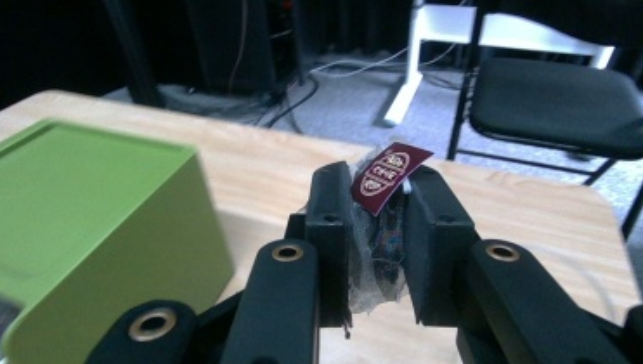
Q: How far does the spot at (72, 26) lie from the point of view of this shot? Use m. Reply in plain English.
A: About 1.29m from the camera.
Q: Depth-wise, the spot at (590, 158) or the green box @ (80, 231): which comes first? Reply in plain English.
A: the green box @ (80, 231)
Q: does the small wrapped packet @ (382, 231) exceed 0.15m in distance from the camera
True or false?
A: False
